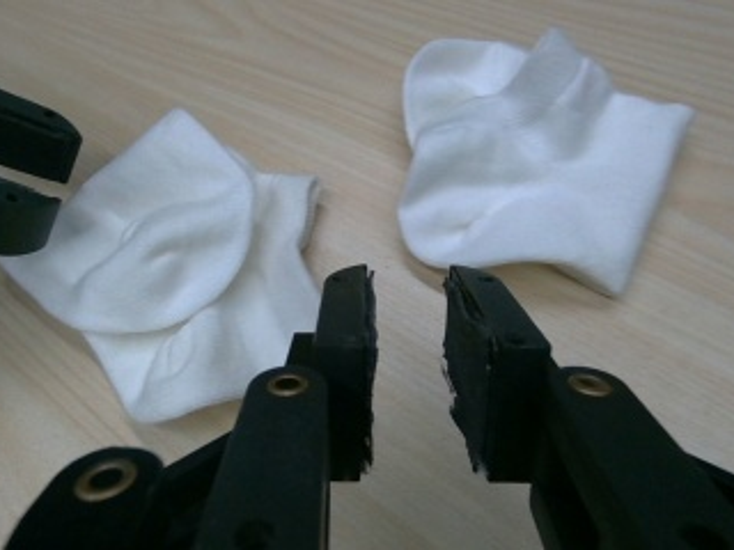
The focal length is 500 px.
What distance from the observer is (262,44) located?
9.31 inches

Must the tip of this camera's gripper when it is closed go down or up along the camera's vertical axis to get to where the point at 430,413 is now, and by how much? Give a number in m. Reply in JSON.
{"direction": "down", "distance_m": 0.031}

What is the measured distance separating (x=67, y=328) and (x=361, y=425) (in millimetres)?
127

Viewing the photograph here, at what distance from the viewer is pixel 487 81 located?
195 mm

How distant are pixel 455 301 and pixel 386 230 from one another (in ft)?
0.280

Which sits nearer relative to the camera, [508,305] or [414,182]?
[508,305]

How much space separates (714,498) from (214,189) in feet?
0.487

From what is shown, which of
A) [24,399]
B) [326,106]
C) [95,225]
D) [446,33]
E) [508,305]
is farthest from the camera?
[446,33]

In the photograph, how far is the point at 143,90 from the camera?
22.5cm

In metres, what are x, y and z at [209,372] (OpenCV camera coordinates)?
(-0.044, 0.027, 0.139)

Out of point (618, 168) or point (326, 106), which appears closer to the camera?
point (618, 168)

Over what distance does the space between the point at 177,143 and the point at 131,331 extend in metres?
0.064

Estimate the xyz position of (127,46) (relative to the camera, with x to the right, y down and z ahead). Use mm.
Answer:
(-119, -113, 245)

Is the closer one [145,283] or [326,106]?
[145,283]

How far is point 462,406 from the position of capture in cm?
8.5

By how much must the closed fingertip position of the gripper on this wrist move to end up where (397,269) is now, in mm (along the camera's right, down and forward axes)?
(2, -8, 50)

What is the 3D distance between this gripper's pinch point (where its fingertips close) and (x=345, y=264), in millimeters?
56

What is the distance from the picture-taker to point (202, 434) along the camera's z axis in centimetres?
13.8

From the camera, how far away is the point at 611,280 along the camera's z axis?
5.77 inches

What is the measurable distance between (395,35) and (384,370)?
16.5 centimetres

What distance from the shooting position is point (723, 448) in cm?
12.6

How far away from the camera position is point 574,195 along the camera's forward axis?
15.9 cm

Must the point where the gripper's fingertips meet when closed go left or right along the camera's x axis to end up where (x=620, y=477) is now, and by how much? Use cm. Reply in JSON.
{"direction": "right", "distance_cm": 1.8}

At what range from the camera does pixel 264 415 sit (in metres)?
0.064

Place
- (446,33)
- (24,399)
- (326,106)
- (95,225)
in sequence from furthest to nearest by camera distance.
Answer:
(446,33) > (326,106) > (95,225) > (24,399)

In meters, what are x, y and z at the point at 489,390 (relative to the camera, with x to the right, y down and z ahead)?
(0.018, 0.017, 0.072)

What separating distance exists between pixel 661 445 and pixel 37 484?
0.491 feet
